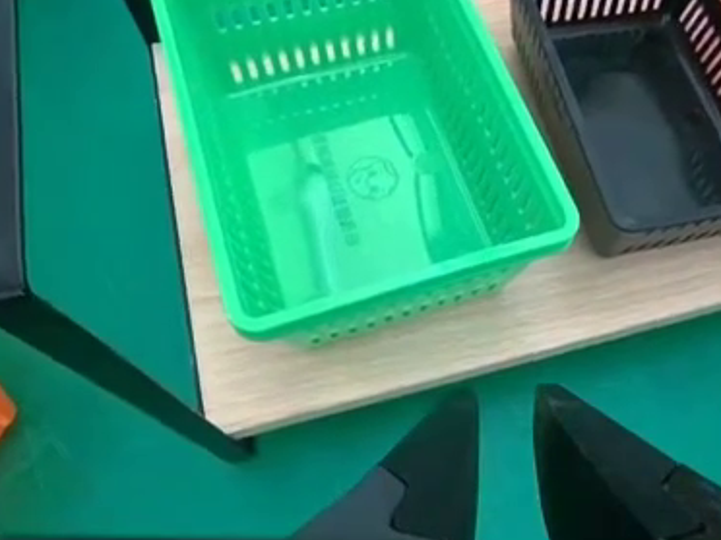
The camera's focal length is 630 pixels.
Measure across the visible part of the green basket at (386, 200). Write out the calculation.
Physical size ≈ 11.0 cm
Opposite edges: (194, 168), (513, 87)
Size in pixels = sqrt((513 - 194)^2 + (168 - 87)^2) = 329 px
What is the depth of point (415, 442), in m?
0.080
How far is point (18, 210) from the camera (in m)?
0.111
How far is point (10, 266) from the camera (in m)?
0.108
